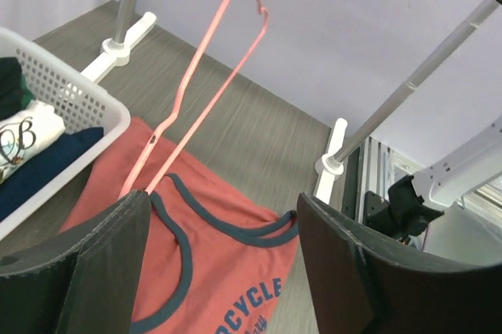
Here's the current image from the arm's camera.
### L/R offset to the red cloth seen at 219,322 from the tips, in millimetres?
Left 12 millimetres.

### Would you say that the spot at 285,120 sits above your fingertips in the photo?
Yes.

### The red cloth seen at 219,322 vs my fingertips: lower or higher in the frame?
Lower.

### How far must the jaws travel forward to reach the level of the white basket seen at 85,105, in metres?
~0.301 metres.

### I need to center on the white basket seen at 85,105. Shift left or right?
Left.

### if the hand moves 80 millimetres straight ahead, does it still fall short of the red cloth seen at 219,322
No.

